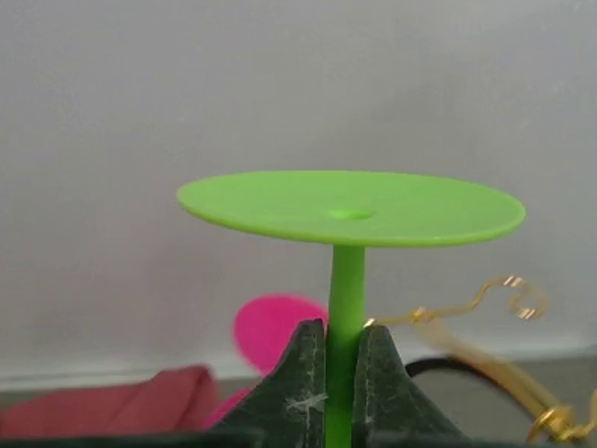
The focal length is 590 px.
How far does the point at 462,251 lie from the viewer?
2.230 feet

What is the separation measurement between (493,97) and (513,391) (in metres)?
0.321

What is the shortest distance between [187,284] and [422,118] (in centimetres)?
27.8

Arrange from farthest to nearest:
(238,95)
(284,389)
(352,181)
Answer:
(238,95) → (352,181) → (284,389)

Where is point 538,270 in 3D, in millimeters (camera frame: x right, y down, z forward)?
(314, 61, 746)

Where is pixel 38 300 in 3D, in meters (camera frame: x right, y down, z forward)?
(-0.236, 0.071, 0.553)

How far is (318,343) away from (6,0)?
1.246 feet

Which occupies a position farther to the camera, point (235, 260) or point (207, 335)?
point (207, 335)

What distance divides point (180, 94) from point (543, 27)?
1.074ft

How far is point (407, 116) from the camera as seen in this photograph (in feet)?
1.797

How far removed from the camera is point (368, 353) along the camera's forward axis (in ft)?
0.382

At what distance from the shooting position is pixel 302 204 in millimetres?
129

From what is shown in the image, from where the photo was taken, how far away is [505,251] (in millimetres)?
702

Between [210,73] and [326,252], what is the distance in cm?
22.9

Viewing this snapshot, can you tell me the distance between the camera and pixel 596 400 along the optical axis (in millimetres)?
767

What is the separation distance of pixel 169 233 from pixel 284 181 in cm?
41.5

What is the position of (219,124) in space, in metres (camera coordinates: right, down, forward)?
(-0.064, -0.081, 0.500)

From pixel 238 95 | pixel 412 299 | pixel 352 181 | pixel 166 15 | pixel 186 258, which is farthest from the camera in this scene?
pixel 412 299

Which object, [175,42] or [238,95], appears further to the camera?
[238,95]

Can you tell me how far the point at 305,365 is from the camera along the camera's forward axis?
110 mm

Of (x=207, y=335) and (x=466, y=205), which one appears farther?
(x=207, y=335)

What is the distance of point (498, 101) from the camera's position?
1.856 ft

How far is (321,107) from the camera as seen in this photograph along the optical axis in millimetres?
518
